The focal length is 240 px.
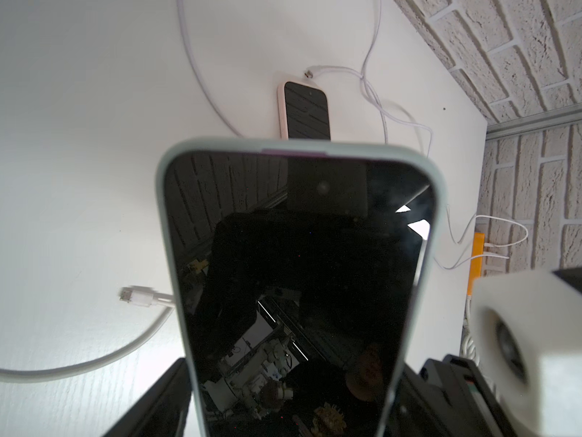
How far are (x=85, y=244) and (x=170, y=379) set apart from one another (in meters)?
0.186

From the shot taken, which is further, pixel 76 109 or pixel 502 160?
pixel 502 160

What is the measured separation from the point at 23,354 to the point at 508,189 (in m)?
0.897

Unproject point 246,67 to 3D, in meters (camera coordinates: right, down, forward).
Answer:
(-0.050, -0.157, 0.279)

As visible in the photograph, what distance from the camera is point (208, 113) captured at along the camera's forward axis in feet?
0.840

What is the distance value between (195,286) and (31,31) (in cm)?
24.4

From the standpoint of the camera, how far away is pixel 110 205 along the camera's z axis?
21.0 centimetres

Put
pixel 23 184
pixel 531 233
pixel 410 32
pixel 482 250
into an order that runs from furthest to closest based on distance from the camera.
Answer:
pixel 482 250 → pixel 531 233 → pixel 410 32 → pixel 23 184

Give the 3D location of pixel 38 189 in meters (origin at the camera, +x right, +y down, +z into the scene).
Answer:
(-0.191, -0.020, 0.185)

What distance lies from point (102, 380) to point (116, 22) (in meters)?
0.286

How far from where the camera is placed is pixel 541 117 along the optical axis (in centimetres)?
58.6

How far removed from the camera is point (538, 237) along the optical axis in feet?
1.869

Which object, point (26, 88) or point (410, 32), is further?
point (410, 32)

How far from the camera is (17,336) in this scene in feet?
0.588

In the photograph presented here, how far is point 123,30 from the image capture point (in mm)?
215

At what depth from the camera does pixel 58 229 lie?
0.192 meters

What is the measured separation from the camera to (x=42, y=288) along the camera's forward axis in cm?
18.7
